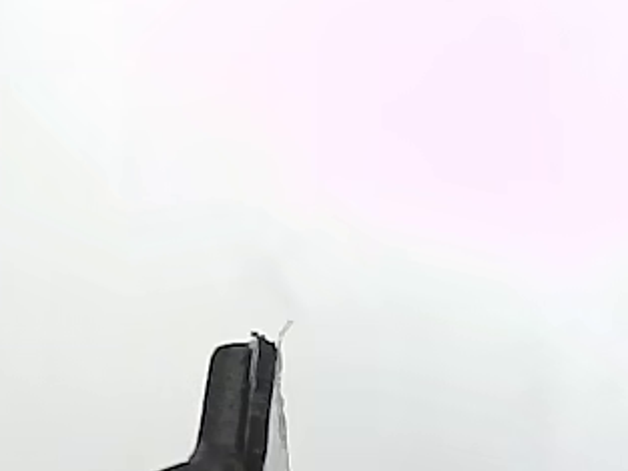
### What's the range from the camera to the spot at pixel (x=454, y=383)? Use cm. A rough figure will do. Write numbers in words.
twenty-six centimetres

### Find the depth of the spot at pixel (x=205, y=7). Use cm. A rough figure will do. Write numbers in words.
twenty-nine centimetres

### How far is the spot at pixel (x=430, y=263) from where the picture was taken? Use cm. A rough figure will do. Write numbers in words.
twenty-six centimetres

